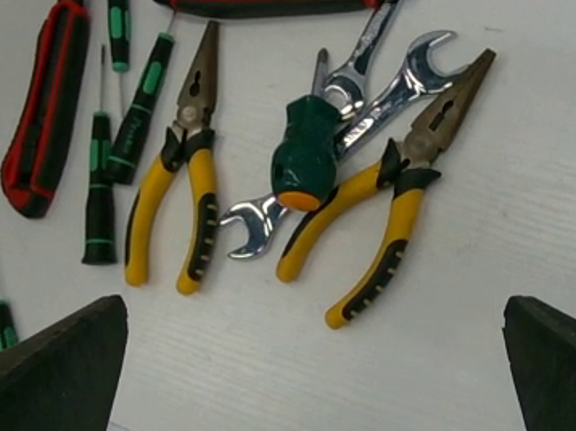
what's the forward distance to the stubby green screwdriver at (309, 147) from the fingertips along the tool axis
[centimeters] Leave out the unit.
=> 15.6
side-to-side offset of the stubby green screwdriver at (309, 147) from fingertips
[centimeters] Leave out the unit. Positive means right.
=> -0.2
